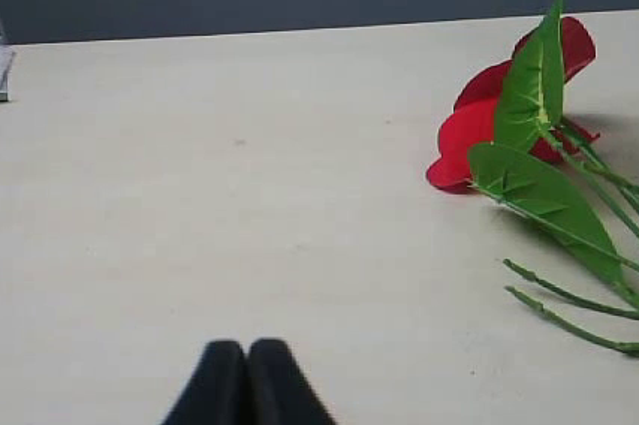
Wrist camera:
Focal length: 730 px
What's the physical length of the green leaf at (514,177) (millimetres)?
87 millimetres
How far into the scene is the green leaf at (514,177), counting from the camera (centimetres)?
38.4 centimetres
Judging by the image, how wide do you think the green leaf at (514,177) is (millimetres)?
26 millimetres
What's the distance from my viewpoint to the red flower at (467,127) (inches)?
17.3 inches
